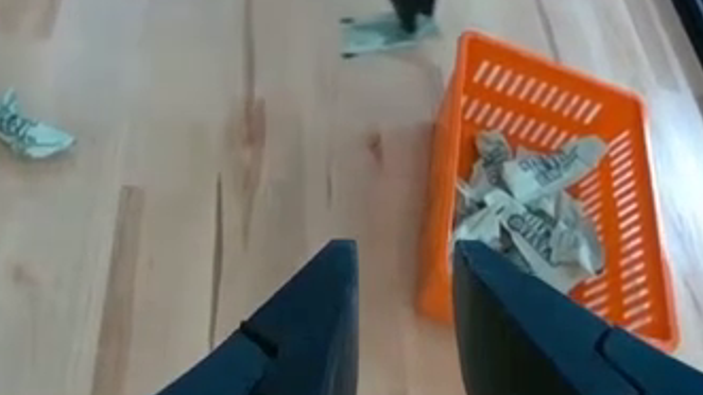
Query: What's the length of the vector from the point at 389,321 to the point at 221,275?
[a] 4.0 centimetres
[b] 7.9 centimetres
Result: b
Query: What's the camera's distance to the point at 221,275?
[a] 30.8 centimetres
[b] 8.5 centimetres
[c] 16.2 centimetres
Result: a
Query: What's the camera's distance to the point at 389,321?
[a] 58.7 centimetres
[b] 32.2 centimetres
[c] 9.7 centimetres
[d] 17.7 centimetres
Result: b
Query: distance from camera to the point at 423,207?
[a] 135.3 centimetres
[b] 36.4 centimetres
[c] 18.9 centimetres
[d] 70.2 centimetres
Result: b
